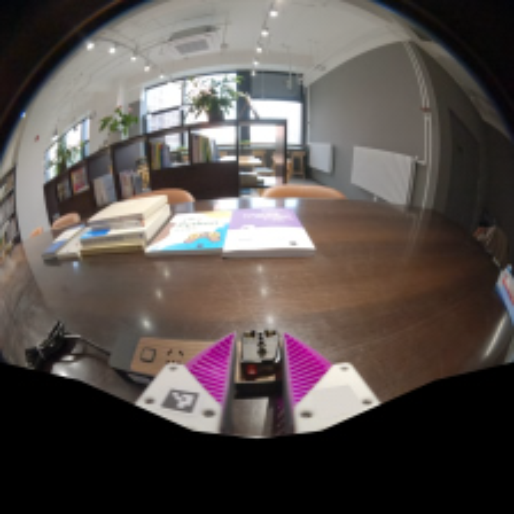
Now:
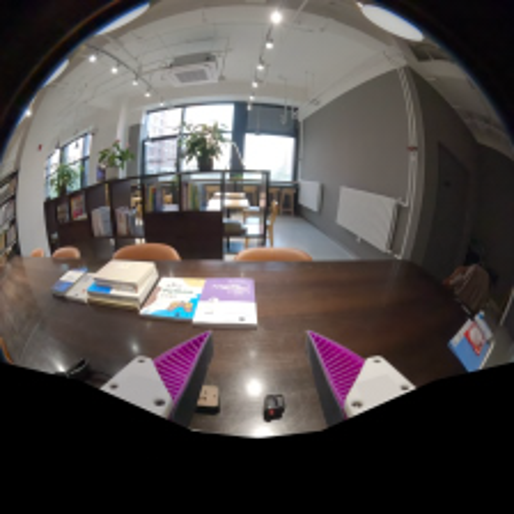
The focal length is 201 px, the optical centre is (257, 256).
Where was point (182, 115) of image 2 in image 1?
[183, 88]
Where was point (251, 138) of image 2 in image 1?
[256, 104]
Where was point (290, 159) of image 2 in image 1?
[298, 123]
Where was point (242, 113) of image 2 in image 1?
[245, 81]
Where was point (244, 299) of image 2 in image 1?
[288, 225]
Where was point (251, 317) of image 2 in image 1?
[304, 241]
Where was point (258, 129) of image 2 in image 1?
[263, 95]
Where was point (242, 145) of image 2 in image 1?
[247, 111]
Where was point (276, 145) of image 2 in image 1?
[283, 110]
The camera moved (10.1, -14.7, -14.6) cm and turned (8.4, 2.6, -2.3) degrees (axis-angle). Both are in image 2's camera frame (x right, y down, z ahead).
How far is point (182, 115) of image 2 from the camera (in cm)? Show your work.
In image 1: (183, 88)
Lens distortion: too large to triangulate
Depth by eye ≈ 488.9 cm
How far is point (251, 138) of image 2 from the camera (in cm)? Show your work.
In image 1: (256, 104)
Lens distortion: too large to triangulate
Depth by eye ≈ 542.5 cm
